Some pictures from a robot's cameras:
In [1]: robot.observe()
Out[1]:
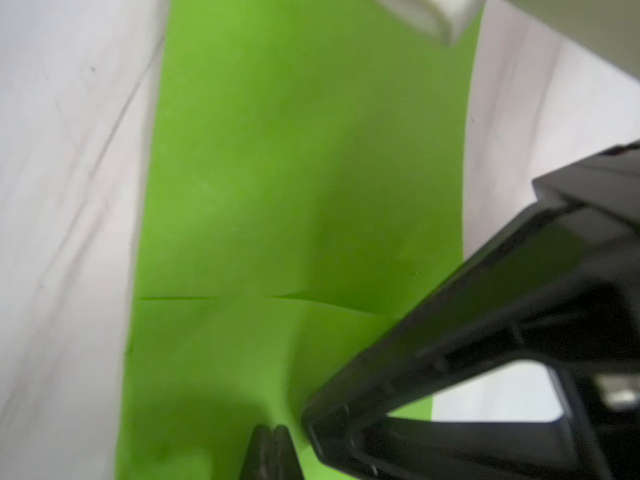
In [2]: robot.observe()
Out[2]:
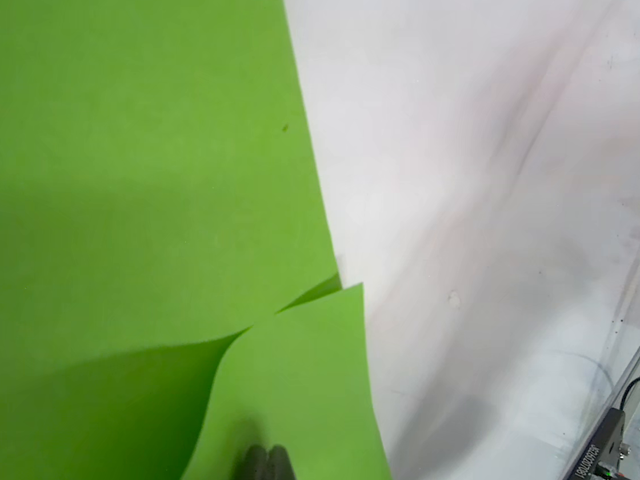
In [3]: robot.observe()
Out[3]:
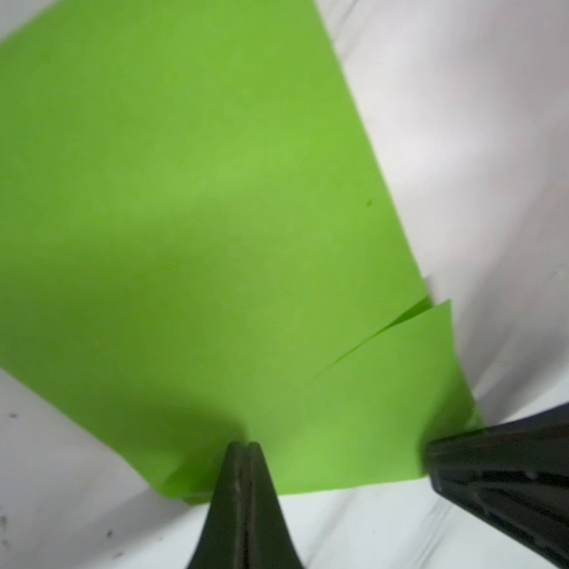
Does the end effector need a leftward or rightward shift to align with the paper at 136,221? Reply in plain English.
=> Left, that's it.
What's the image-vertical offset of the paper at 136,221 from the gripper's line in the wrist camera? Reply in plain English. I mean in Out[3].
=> Estimate: 64 mm up.
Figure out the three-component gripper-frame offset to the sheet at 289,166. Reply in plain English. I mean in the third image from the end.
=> 7 mm to the right, 64 mm up and 37 mm forward in the hand's frame.
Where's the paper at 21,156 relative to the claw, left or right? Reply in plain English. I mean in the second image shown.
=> My answer: left.
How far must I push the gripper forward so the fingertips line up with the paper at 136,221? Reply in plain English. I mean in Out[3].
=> 13 mm from the fingertips.
